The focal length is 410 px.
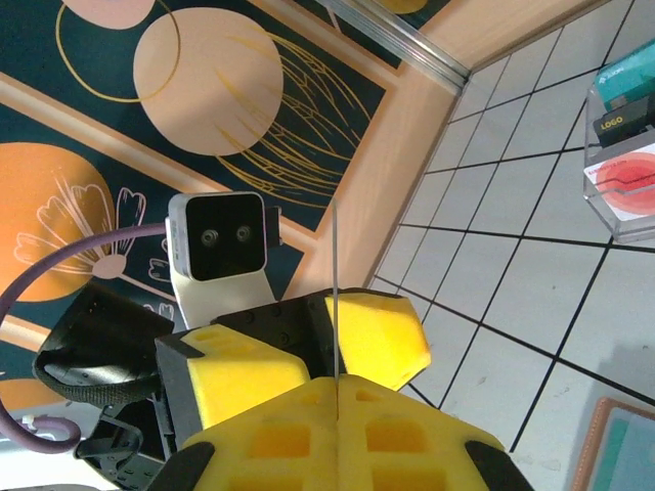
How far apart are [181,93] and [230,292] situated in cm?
59.9

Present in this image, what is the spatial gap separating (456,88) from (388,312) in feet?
2.457

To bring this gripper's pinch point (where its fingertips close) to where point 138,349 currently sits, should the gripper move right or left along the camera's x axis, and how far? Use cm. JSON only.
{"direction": "left", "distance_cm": 11.1}

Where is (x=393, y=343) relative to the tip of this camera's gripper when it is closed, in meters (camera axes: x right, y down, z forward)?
(0.025, 0.004, 0.074)

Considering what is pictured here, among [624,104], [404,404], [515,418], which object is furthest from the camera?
[515,418]

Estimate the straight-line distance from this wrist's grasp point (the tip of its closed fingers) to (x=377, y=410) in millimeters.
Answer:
22

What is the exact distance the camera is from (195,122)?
0.700 meters

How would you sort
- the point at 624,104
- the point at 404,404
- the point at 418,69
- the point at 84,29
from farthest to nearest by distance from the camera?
the point at 418,69 → the point at 84,29 → the point at 624,104 → the point at 404,404

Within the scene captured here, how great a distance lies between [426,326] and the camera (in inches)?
19.77

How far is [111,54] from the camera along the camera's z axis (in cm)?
65.6

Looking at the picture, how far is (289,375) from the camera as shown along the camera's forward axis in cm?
12.2

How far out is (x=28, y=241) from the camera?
652 millimetres

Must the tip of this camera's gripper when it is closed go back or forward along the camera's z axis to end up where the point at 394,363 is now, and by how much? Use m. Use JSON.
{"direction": "forward", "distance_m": 0.074}

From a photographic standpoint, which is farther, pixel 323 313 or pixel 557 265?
pixel 557 265

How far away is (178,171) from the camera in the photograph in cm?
70.0

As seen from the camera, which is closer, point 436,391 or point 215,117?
point 436,391

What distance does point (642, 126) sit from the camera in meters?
0.282

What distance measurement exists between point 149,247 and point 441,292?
48.8 centimetres

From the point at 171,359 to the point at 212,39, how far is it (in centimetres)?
69.8

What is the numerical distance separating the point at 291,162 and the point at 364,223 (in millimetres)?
183

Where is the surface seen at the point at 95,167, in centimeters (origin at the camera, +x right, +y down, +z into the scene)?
(-38.5, -13.7, 66.7)

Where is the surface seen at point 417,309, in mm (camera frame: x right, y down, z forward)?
(119, 79, 537)

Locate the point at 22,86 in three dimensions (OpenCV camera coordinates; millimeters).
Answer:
(-481, -257, 631)

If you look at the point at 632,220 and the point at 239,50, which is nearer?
the point at 632,220

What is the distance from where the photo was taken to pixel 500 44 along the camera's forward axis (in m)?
0.662

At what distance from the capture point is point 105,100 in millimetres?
661

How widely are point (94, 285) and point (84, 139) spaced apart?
1.754 ft
